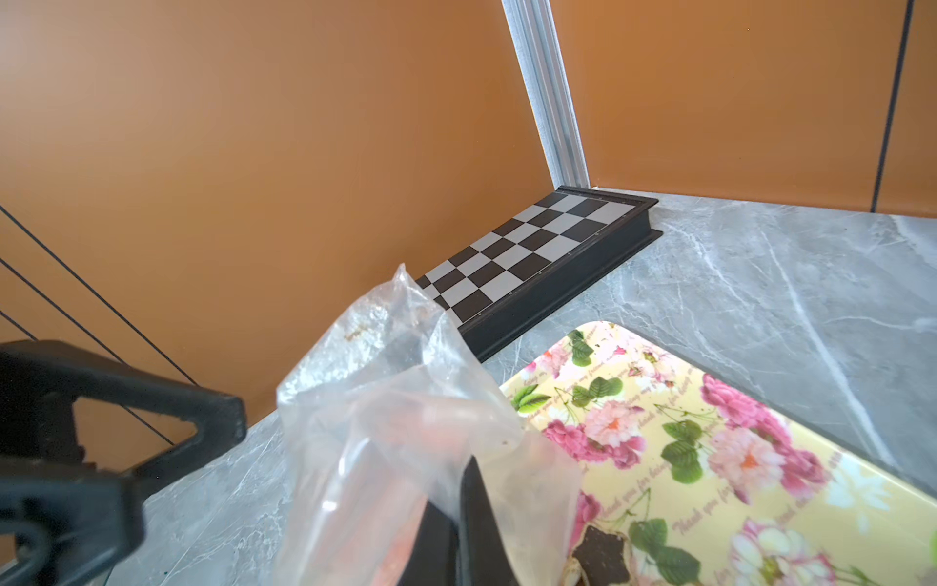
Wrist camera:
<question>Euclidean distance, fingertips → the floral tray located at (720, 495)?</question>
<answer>Distance is 15.4 centimetres.</answer>
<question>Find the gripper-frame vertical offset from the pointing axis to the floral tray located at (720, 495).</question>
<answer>It's 7.2 centimetres down in the gripper's frame.</answer>
